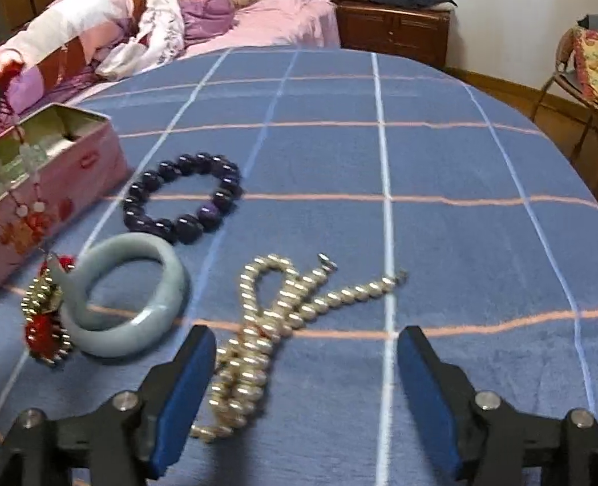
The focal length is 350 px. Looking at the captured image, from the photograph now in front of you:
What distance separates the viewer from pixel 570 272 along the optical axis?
0.470 ft

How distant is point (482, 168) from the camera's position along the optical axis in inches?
8.32

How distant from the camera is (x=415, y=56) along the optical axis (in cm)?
139.0

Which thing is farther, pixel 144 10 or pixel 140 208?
pixel 144 10

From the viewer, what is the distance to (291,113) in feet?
0.92

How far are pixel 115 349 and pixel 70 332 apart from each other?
3.0cm

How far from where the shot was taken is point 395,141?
0.24 metres

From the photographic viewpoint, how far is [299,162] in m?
0.23

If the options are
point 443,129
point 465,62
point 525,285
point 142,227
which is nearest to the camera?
point 525,285

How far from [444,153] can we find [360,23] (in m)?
1.51

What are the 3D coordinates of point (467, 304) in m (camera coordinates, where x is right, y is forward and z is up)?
(0.077, 0.146, -0.028)

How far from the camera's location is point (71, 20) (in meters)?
0.69

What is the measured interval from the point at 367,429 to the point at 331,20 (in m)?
1.62

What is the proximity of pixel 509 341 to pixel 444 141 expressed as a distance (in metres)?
0.16

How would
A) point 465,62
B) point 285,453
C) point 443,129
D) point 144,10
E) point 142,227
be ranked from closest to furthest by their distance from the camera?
point 285,453 < point 142,227 < point 443,129 < point 144,10 < point 465,62

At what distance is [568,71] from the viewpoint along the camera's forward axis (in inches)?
36.13

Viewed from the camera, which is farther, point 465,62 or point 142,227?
point 465,62

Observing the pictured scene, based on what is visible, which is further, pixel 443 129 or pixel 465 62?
pixel 465 62

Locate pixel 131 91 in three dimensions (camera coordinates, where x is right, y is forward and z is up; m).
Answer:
(-0.198, 0.352, 0.178)

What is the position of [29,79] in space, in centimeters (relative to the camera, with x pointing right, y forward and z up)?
(-73.9, 66.6, 44.8)

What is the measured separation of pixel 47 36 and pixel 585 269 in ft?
3.84

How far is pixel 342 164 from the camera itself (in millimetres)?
229

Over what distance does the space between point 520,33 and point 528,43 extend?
7.3cm
